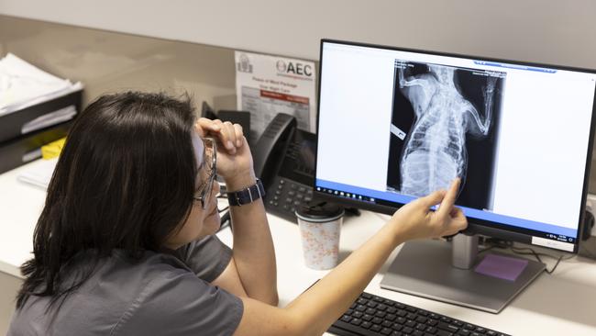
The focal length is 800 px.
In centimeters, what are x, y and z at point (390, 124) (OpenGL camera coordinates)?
(17, 8, -148)

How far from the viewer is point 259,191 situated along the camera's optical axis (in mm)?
1476

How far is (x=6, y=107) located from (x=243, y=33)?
26.1 inches

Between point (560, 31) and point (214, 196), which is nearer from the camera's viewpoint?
point (214, 196)

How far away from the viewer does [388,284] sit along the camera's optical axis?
4.96ft

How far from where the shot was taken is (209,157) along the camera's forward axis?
4.06 ft

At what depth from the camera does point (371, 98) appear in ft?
4.89

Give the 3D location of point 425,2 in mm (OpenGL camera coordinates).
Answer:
(265, 343, -1650)

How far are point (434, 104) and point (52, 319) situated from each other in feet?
2.45

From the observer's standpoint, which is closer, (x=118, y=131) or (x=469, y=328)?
(x=118, y=131)

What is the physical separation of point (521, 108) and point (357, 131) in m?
0.32

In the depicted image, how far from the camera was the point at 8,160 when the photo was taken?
6.95 feet

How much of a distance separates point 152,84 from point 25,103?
0.34 meters

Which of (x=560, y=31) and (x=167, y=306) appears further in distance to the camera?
(x=560, y=31)

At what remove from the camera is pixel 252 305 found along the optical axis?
115 centimetres

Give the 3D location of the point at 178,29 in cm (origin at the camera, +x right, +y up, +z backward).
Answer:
(-30, 35, -202)

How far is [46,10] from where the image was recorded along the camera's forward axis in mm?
2240

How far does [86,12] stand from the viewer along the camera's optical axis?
2166 mm

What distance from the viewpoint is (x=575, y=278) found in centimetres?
154

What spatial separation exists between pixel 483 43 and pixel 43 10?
1276 mm

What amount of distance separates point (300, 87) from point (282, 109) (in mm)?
81

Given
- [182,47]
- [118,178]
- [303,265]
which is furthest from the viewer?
[182,47]

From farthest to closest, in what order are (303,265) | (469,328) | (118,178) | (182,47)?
1. (182,47)
2. (303,265)
3. (469,328)
4. (118,178)
